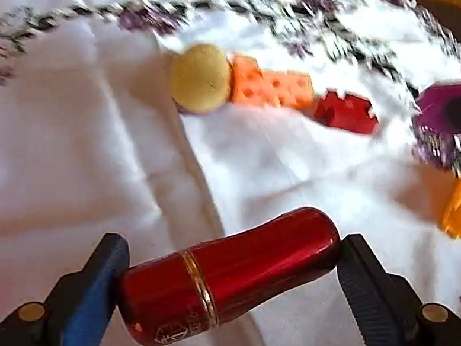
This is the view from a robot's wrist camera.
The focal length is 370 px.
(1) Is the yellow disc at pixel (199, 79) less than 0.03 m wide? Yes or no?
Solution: No.
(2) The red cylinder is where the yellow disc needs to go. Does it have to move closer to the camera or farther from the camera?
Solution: Closer.
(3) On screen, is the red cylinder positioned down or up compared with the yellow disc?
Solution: Down.
